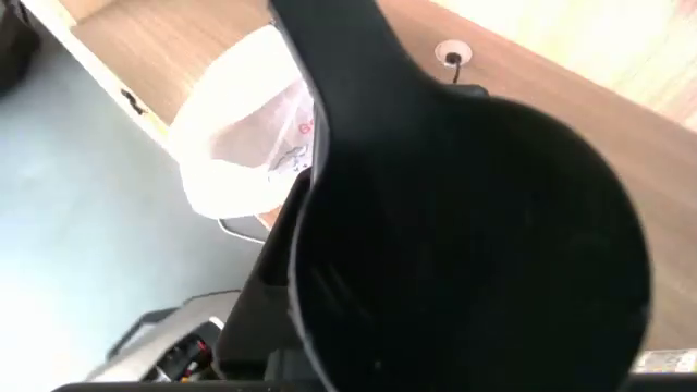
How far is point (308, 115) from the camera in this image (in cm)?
52.2

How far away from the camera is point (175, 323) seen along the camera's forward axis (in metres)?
0.795

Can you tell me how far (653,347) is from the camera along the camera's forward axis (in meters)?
0.369

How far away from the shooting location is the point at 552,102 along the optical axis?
1.557 feet
